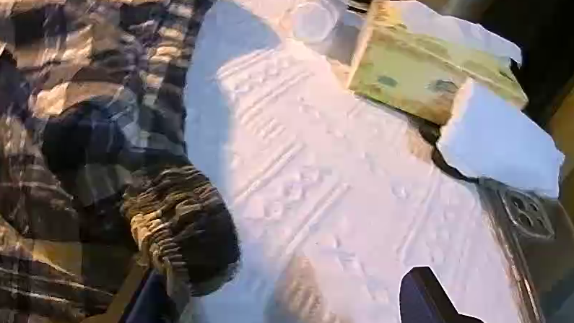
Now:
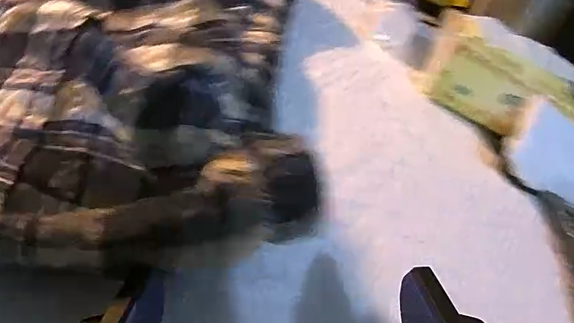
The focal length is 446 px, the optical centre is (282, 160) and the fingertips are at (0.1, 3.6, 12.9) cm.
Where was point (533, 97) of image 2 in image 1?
[464, 81]
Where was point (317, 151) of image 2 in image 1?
[235, 168]
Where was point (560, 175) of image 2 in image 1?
[500, 160]
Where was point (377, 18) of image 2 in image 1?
[298, 14]
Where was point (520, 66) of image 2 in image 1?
[446, 50]
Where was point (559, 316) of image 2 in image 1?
[508, 309]
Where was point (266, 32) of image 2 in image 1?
[176, 46]
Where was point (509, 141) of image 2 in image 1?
[444, 129]
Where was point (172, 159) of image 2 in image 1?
[88, 198]
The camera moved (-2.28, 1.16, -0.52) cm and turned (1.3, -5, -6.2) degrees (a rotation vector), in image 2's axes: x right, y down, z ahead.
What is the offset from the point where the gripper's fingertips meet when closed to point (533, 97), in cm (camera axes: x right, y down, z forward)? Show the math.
Same point in image 1: (464, 81)
Lens distortion: too large to triangulate
Depth ≈ 26.0 cm
Right of the camera ≈ 16.6 cm
Down from the camera ≈ -4.2 cm
Offset = (right, down, depth) - fingertips = (16.6, -4.2, 26.0) - (0.1, 3.6, 12.9) = (16.5, -7.8, 13.1) cm
Would closing now pinch that exact spot? no
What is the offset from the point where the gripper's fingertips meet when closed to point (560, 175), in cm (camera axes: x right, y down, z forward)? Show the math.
Same point in image 1: (500, 160)
Lens distortion: significant, but it mostly cancels in the depth
Without the rotation = (500, 160) rotated by (-1.3, 5, 6.2) degrees = (549, 197)
Shift in y = 197 - 175 = 22 px
Pixels from centre = 197 - 160 = 37 px
Depth = (focal length × move down - pixels from centre × move ahead) / shift = (446 × 1.16 - 37 × (-0.52)) / 22 = (517.36 - (-19.24)) / 22 = 536.6 / 22 = 24.4 cm
Right of the camera ≈ 17.7 cm
Down from the camera ≈ 1.0 cm
Offset = (right, down, depth) - fingertips = (17.7, 1.0, 24.4) - (0.1, 3.6, 12.9) = (17.6, -2.6, 11.5) cm
Would closing now pinch that exact spot? no
